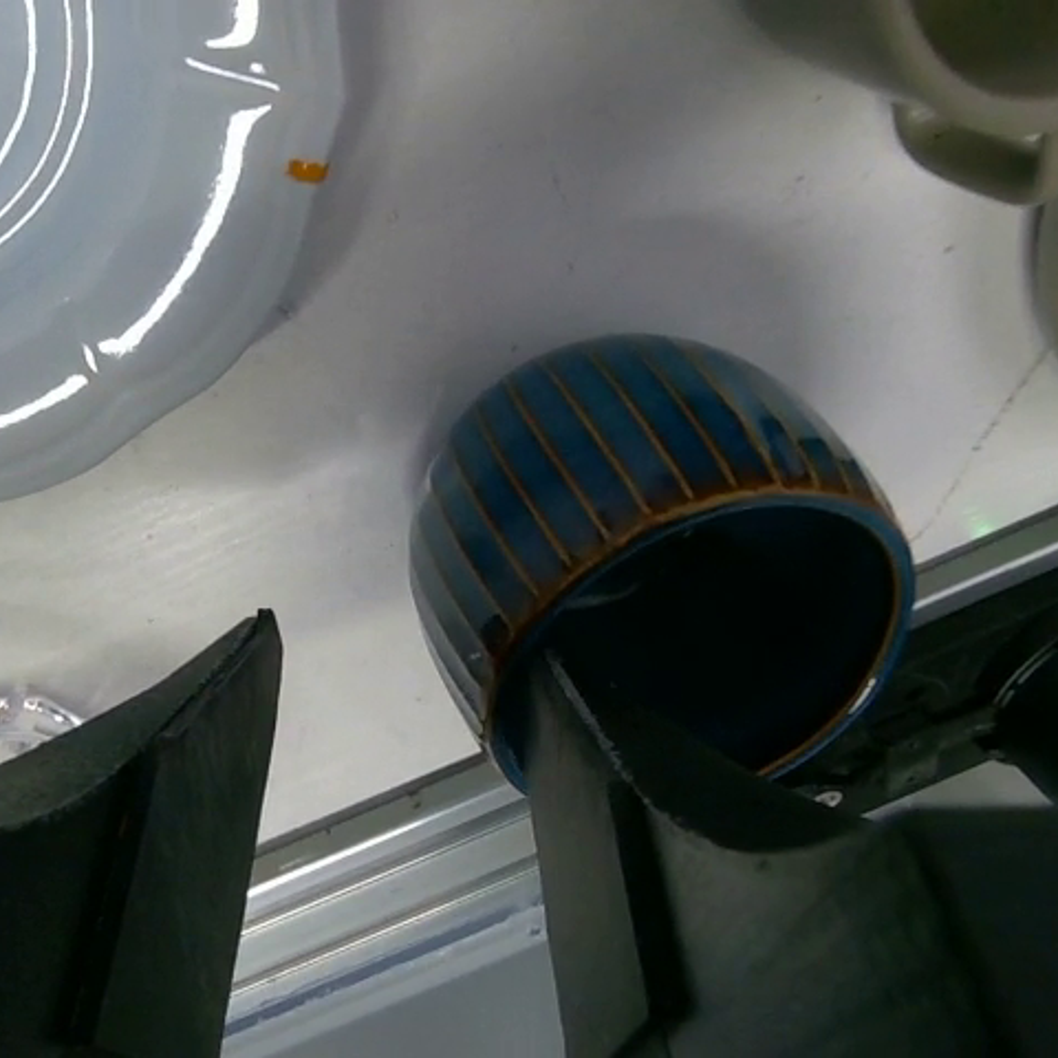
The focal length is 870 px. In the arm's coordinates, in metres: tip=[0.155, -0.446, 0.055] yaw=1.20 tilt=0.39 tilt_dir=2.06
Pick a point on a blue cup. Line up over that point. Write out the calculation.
Blue cup: pixel (642, 512)
Where the gripper would land: (353, 507)
Gap right in the picture ≈ 0.032 m
Gap up in the picture ≈ 0.032 m
Picture right, in the arm's axes = (cos(yaw), sin(yaw)) = (cos(1.20), sin(1.20)) = (0.362, 0.932)
Picture up, in the arm's axes = (-sin(yaw), cos(yaw)) = (-0.932, 0.362)
Move = gap right × picture right + gap up × picture up = 0.032 × (0.362, 0.932) + 0.032 × (-0.932, 0.362) = (-0.018, 0.041) m
Goal = tip + move = (0.155, -0.446) + (-0.018, 0.041) = (0.137, -0.405) m
Length of the move = √((-0.018)² + 0.041²) = 0.045 m
Lined up before moving (within 0.02 m)? 0.045 ≥ 0.02, so no
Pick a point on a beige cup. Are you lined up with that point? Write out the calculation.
Beige cup: pixel (1015, 93)
Where the gripper would land: (353, 507)
Gap right in the picture ≈ 0.080 m
Gap up in the picture ≈ 0.085 m
Picture right, in the arm's axes = (cos(yaw), sin(yaw)) = (cos(1.20), sin(1.20)) = (0.362, 0.932)
Picture up, in the arm's axes = (-sin(yaw), cos(yaw)) = (-0.932, 0.362)
Move = gap right × picture right + gap up × picture up = 0.080 × (0.362, 0.932) + 0.085 × (-0.932, 0.362) = (-0.050, 0.105) m
Goal = tip + move = (0.155, -0.446) + (-0.050, 0.105) = (0.105, -0.341) m
Length of the move = √((-0.050)² + 0.105²) = 0.116 m
Lined up (within 0.02 m)? 0.116 ≥ 0.02, so no
